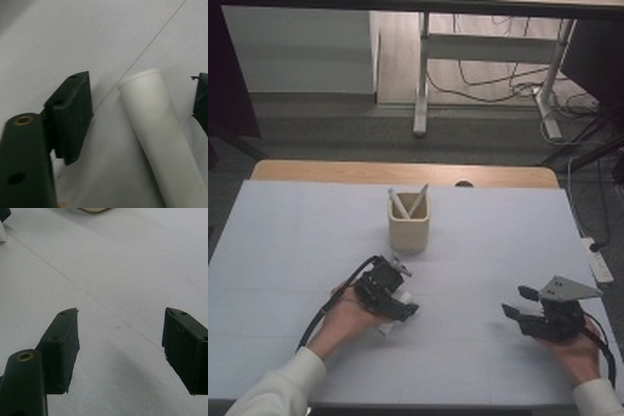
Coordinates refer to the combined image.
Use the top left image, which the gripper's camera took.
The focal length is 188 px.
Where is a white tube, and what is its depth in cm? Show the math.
Pixel: (160, 130)
Edge pixels: (145, 152), (185, 136)
Size in the image = √((185 - 145)² + (152 - 136)²) = 43 px
True size ≈ 2.1 cm
Depth = focal length · true size / size in the image = 188 · 2.1 / 43 = 9.2 cm
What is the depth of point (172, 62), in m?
0.117
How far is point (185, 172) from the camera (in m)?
0.086
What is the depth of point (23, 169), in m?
0.051
